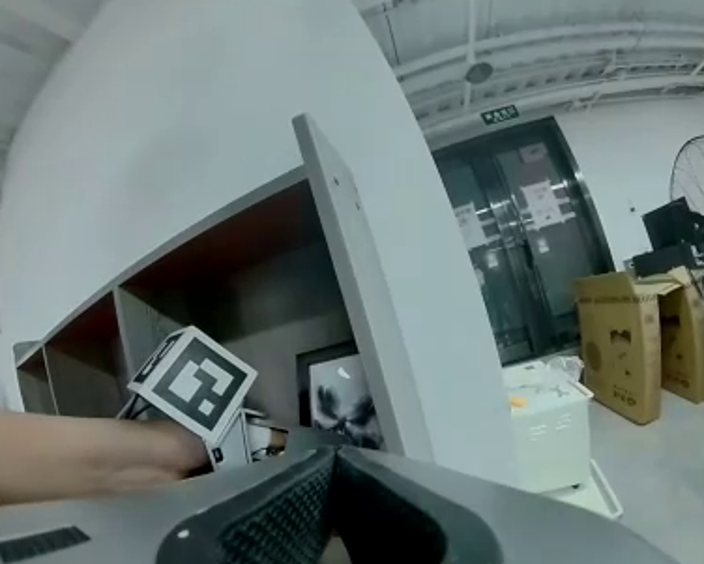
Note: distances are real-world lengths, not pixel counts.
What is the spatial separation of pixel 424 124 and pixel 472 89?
566mm

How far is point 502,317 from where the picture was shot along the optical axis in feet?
9.024

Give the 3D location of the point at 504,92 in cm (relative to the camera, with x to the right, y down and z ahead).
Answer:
(152.4, -190.2, 240.7)

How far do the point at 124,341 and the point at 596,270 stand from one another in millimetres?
3536

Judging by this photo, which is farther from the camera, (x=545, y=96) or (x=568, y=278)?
(x=568, y=278)

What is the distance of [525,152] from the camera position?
2689 millimetres

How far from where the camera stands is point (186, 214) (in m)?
0.391

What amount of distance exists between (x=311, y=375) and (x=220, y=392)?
0.132 meters

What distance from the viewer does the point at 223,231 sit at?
0.232m

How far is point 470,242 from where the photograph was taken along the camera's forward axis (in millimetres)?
2860

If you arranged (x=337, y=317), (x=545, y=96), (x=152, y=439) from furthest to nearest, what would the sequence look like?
(x=545, y=96) → (x=337, y=317) → (x=152, y=439)

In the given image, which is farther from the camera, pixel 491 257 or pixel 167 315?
pixel 491 257

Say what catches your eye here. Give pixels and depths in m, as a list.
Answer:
- side panel [362, 296]: 0.177 m

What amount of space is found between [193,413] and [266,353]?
0.177 m

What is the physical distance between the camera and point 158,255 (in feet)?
0.779

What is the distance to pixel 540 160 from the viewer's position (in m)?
2.637

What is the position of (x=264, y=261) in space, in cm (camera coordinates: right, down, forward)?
(-10.8, -2.7, 34.3)

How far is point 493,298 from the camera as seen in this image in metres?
2.784
